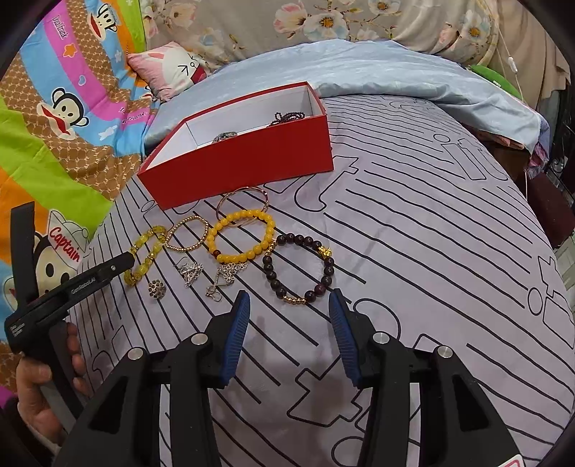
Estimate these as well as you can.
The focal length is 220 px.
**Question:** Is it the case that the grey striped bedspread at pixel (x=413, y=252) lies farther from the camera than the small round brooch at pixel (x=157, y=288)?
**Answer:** No.

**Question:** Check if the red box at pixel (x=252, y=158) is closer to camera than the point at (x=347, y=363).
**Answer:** No.

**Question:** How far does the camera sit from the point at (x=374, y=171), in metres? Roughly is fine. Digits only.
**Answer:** 0.22

